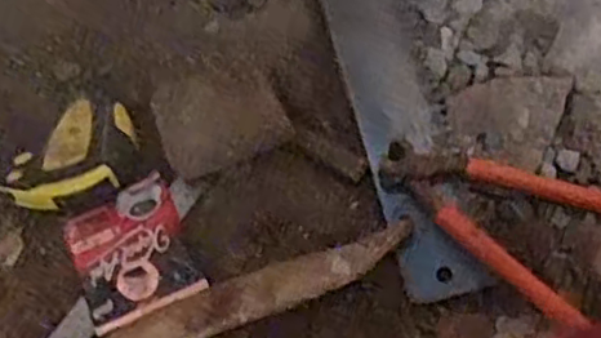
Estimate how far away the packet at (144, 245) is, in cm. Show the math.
Edges: (69, 254), (195, 196)
Physical size ≈ 10.7 cm
Size in pixels = √((195 − 69)² + (254 − 196)²) = 139 px
Focal length ≈ 820 px
Distance = focal length × physical size ÷ size in pixels = 820 × 10.7 ÷ 139 = 63.1 cm
